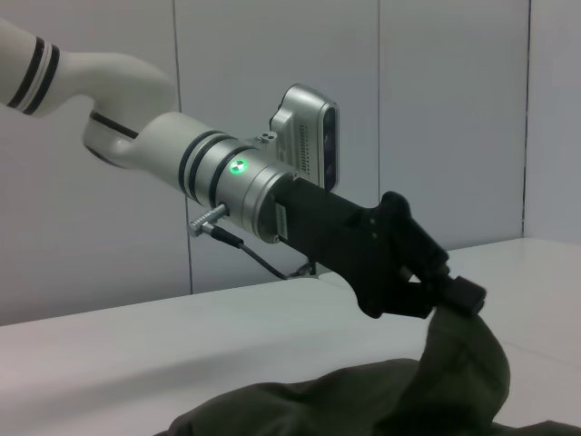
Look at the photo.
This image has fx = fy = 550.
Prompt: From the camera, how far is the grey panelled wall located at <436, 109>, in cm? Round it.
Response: 113cm.

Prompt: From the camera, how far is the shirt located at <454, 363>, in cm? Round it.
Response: 35cm.

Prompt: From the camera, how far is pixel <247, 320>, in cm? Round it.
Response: 74cm.

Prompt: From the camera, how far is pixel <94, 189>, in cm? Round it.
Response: 85cm.

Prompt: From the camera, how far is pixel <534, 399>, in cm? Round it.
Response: 49cm.

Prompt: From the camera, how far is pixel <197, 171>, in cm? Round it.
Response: 44cm.

